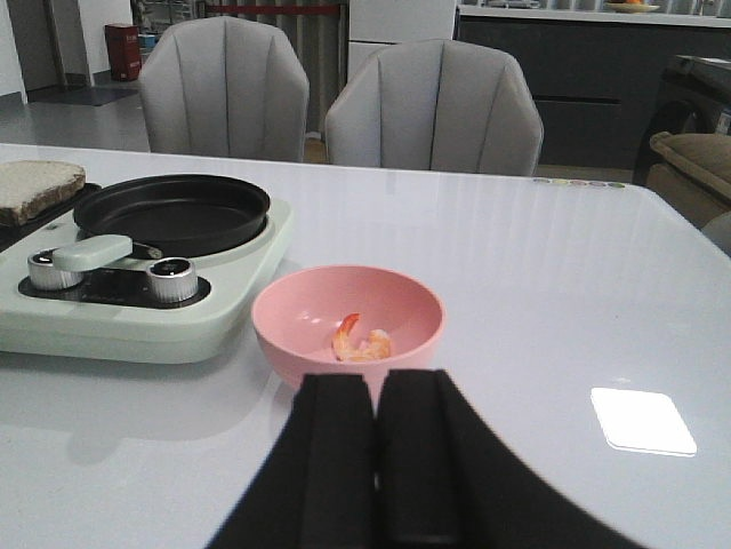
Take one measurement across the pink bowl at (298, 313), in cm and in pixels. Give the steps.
Real size ~ 12.1 cm
Edges: (253, 314), (436, 344)
Size in the image = sqrt((436 - 253)**2 + (344 - 314)**2) = 185 px
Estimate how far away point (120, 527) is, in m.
0.29
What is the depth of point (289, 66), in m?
1.66
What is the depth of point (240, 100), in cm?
174.1
